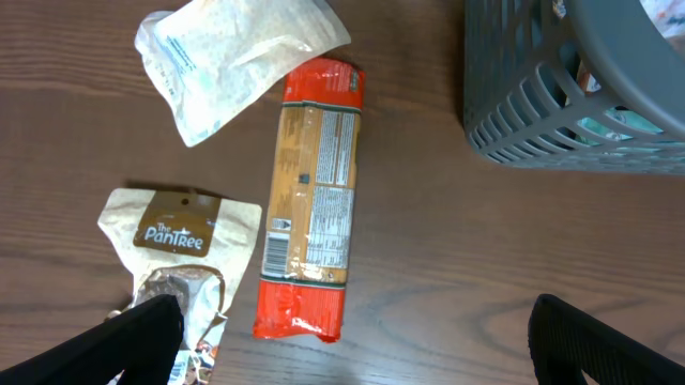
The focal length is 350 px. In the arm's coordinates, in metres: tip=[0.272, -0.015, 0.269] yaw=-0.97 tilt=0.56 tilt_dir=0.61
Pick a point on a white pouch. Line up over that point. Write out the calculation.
White pouch: at (219, 47)
Going straight down, the gripper lands at: (345, 252)
Offset right in the picture ≈ -0.130 m
Offset up in the picture ≈ 0.208 m
Picture right, in the arm's axes = (cos(yaw), sin(yaw)) = (cos(-0.97), sin(-0.97)) = (0.565, -0.825)
Picture up, in the arm's axes = (-sin(yaw), cos(yaw)) = (0.825, 0.565)
Move = offset right · picture right + offset up · picture up = -0.130 · (0.565, -0.825) + 0.208 · (0.825, 0.565) = (0.098, 0.225) m
Goal = tip + move = (0.272, -0.015) + (0.098, 0.225) = (0.370, 0.210) m
Length of the move = √(0.098² + 0.225²) = 0.245 m
Lined up before the move (within 0.02 m)? 0.245 ≥ 0.02, so no
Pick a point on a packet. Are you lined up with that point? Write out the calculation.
Packet: at (301, 306)
Going straight down, the gripper lands at: (345, 252)
Offset right in the picture ≈ -0.043 m
Offset up in the picture ≈ -0.052 m
Picture right, in the arm's axes = (cos(yaw), sin(yaw)) = (cos(-0.97), sin(-0.97)) = (0.565, -0.825)
Picture up, in the arm's axes = (-sin(yaw), cos(yaw)) = (0.825, 0.565)
Move = offset right · picture right + offset up · picture up = -0.043 · (0.565, -0.825) + (-0.052) · (0.825, 0.565) = (-0.067, 0.006) m
Goal = tip + move = (0.272, -0.015) + (-0.067, 0.006) = (0.205, -0.009) m
Length of the move = √((-0.067)² + 0.006²) = 0.067 m
Lined up (within 0.02 m)? 0.067 ≥ 0.02, so no
